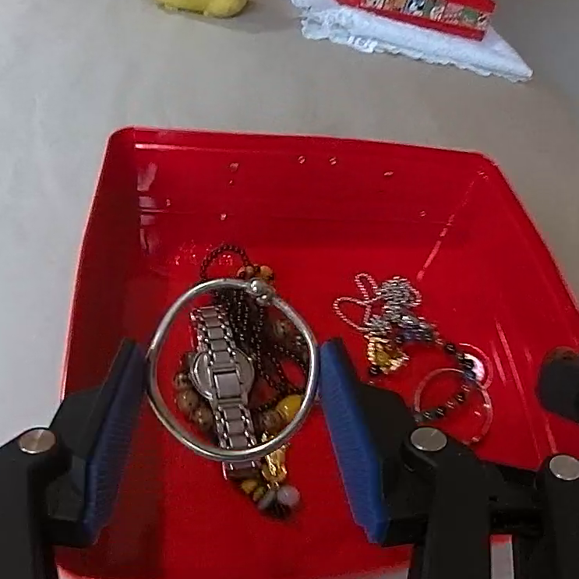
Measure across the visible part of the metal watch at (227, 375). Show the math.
Physical size ≈ 3.0 cm
Endpoints: (195, 389), (251, 365)
Apparent size = √((251 − 195)² + (389 − 365)²) = 61 px
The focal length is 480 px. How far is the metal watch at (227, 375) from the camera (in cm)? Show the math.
Depth = focal length × physical size ÷ apparent size = 480 × 3.0 ÷ 61 = 23.6 cm
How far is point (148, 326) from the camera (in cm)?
25.4
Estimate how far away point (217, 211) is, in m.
0.31
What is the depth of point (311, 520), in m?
0.19
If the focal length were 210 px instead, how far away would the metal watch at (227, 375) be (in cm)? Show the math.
Depth = focal length × physical size ÷ apparent size = 210 × 3.0 ÷ 61 = 10.3 cm
